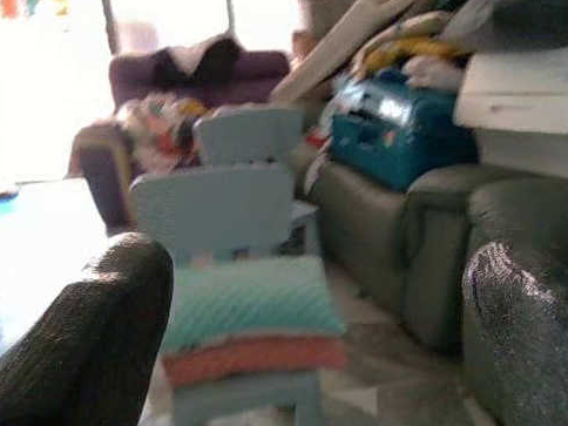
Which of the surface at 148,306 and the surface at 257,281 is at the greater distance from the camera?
the surface at 257,281

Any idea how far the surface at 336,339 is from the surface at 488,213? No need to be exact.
43 centimetres

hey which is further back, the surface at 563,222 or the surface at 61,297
the surface at 563,222

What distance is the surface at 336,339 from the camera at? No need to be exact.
95 centimetres

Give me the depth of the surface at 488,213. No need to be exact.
102 centimetres

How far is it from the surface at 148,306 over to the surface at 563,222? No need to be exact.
107 centimetres

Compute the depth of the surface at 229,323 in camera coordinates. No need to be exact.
91 centimetres

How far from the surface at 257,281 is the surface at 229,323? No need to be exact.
11 centimetres

